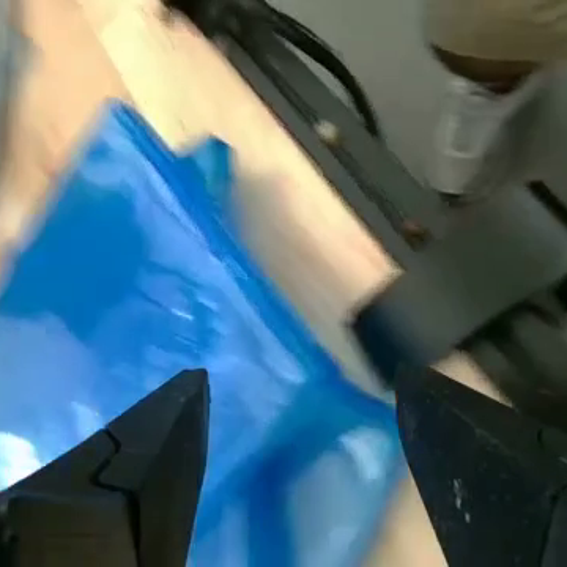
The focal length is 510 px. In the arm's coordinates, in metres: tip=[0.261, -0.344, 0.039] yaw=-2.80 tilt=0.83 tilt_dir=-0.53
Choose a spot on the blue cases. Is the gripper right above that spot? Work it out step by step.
Blue cases: pixel (153, 331)
Where the gripper would land: (326, 382)
Error right in the picture ≈ -0.054 m
Error up in the picture ≈ 0.017 m
Picture right, in the arm's axes = (cos(yaw), sin(yaw)) = (cos(-2.80), sin(-2.80)) = (-0.942, -0.335)
Picture up, in the arm's axes = (-sin(yaw), cos(yaw)) = (0.335, -0.942)
Move = error right · picture right + error up · picture up = -0.054 · (-0.942, -0.335) + 0.017 · (0.335, -0.942) = (0.057, 0.002) m
Goal = tip + move = (0.261, -0.344) + (0.057, 0.002) = (0.318, -0.342) m
Distance to move = √(0.057² + 0.002²) = 0.057 m
Lined up (within 0.02 m)? 0.057 ≥ 0.02, so no
